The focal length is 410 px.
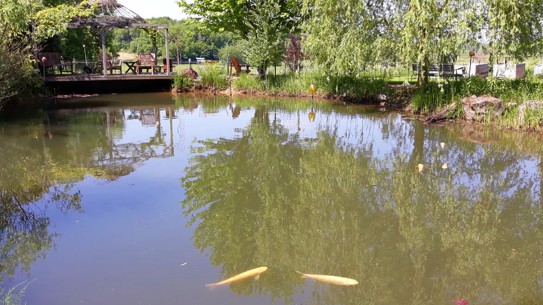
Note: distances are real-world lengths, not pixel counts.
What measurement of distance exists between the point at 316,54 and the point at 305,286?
11.7 meters

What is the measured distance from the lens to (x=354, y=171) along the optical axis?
6.75 meters

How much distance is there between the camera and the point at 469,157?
7.63 meters

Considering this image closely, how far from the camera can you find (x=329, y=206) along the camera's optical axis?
17.2 ft

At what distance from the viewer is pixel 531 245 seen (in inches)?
168

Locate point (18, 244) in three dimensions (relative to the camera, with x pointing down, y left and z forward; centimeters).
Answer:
(94, 258, 421)

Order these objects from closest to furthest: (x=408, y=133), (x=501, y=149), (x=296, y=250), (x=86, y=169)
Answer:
(x=296, y=250) < (x=86, y=169) < (x=501, y=149) < (x=408, y=133)

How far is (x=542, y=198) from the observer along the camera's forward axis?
18.3ft

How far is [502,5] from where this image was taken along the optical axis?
31.8 feet

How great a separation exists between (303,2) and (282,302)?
1269cm

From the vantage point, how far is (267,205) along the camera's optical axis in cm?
525

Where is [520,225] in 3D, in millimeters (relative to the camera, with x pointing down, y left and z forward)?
(838, -2842, 4733)

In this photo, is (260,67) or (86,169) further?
(260,67)

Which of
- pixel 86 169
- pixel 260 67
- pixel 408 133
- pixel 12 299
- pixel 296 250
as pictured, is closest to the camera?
pixel 12 299

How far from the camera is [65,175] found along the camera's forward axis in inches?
257

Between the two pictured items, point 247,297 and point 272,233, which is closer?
point 247,297

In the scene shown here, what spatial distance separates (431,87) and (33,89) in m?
14.6

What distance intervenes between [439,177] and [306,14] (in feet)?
31.8

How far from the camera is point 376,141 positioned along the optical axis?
8999 millimetres

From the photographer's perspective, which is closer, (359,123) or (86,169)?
(86,169)

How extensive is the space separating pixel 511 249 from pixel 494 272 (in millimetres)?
611

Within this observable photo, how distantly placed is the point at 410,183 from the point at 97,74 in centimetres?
1613

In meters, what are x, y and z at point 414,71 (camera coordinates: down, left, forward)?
(-3.32, -5.85, 17.00)
